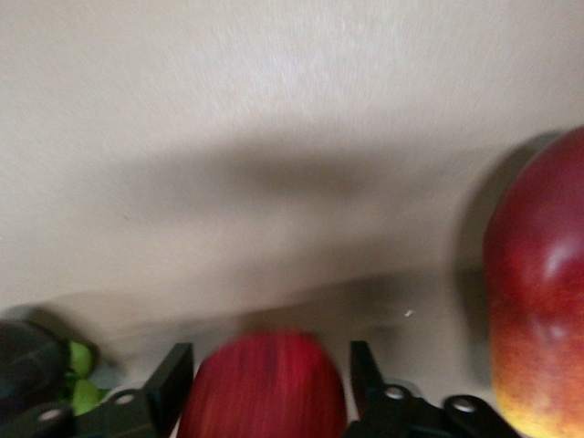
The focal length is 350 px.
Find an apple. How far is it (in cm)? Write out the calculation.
Pixel: (270, 383)
Endpoints: (192, 384), (341, 384)
Size in pixels = 341 - 192 = 149 px
Actual size ≈ 5.6 cm
Distance = focal length · actual size / size in pixels = 350 · 5.6 / 149 = 13.2 cm
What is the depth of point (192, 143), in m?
0.143
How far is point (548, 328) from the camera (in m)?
0.110
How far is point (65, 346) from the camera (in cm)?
15.7
